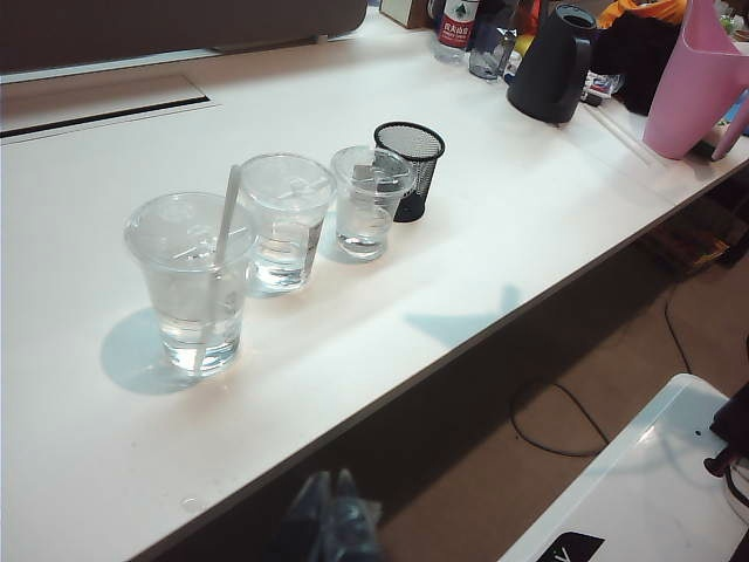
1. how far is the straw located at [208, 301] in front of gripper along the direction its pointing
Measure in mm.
304
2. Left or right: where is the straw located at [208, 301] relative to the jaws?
left
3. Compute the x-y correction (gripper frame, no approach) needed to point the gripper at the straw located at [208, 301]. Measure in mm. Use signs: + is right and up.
[-136, -143]
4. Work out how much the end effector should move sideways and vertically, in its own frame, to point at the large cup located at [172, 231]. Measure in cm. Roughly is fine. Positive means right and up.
[-15, -8]
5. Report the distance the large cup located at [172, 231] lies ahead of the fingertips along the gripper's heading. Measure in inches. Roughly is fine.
12
